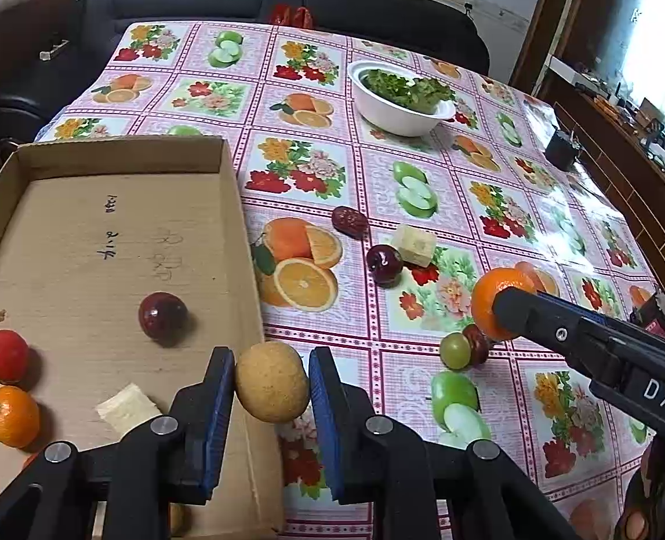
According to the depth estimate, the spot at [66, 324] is 17.9 centimetres from the camera.
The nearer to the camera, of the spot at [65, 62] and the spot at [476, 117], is the spot at [476, 117].
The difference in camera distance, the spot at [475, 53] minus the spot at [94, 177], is 109.5 centimetres.
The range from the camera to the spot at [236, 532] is 13.2 centimetres.
